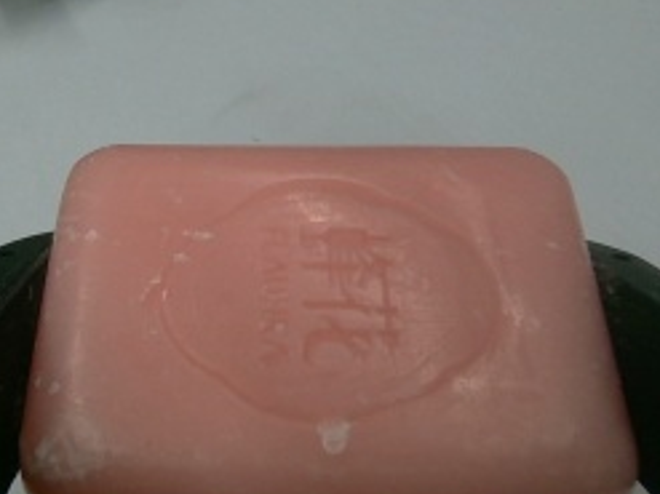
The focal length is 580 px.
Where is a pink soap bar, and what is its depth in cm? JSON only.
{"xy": [324, 345], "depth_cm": 7.4}
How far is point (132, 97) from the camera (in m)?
0.205
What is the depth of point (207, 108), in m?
0.199
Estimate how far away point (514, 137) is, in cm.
17.9
